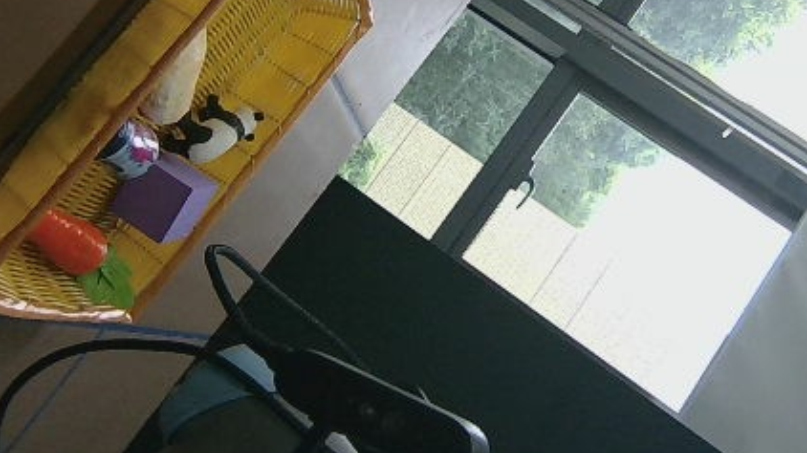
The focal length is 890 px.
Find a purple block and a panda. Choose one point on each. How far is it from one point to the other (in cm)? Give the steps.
Purple block: pixel (161, 201), depth ≈ 80.8 cm
Panda: pixel (209, 132), depth ≈ 83.7 cm
Difference across the image ≈ 7.2 cm
Depth difference = 83.7 - 80.8 = 2.9 cm
Straight-line distance = √(difference across the image² + depth difference²) = √(7.2² + 2.9²) = 7.8 cm
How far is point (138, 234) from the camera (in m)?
0.86
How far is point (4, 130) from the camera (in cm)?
63.9
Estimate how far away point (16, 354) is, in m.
0.86
